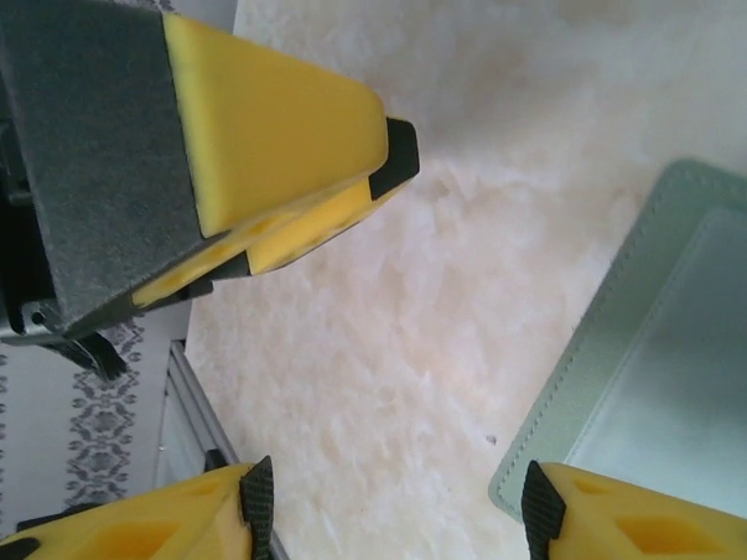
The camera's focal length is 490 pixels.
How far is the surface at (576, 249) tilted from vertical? approx. 90 degrees
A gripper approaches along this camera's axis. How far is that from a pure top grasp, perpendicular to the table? approx. 56 degrees
